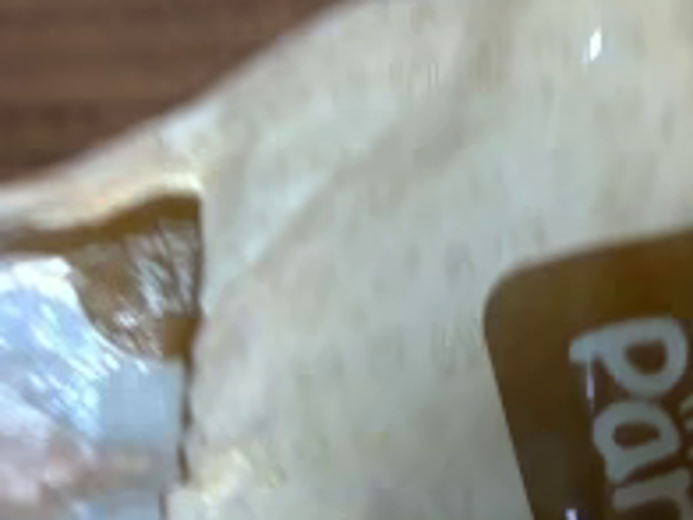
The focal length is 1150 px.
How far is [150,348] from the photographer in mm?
162

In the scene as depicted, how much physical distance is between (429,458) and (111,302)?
0.180 ft

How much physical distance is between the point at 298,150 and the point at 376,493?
1.88 inches

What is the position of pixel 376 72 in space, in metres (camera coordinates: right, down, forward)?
(0.005, -0.024, 0.155)

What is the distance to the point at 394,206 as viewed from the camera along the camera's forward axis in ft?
0.467

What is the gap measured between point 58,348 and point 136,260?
0.016 metres

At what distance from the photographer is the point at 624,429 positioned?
0.127 m

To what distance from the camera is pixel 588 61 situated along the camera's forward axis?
0.142 metres

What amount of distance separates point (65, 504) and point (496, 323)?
66 millimetres

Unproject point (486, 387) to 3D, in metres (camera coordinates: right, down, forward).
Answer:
(0.016, 0.015, 0.132)

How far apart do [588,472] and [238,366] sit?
0.045m

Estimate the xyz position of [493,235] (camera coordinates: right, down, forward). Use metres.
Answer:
(0.018, -0.003, 0.136)

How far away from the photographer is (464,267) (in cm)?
13.6

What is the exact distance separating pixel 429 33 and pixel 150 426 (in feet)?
0.209

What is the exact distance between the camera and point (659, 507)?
4.91 inches

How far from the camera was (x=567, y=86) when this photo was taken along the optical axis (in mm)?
140

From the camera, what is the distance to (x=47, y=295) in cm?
16.9

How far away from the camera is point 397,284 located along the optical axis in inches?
5.43
